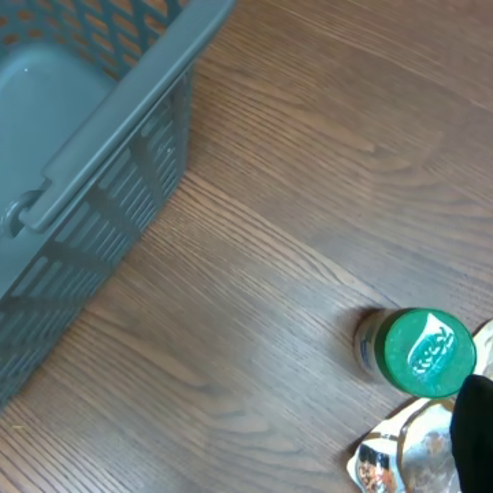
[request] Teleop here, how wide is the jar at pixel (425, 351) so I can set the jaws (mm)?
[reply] That'd be about 63 mm.
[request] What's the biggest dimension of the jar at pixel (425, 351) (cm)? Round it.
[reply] 9 cm, roughly.
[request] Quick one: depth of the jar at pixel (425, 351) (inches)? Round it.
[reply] 13 in.
